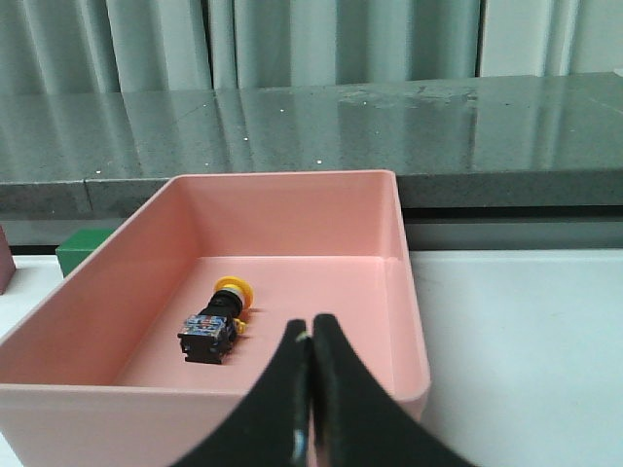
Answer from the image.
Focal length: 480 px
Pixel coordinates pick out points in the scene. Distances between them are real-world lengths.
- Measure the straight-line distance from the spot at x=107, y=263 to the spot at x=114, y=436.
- 16 cm
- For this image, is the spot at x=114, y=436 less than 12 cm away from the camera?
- no
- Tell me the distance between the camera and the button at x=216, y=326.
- 38 cm
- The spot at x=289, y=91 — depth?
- 102 cm
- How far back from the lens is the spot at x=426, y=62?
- 106 cm
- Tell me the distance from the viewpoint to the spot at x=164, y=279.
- 47 cm
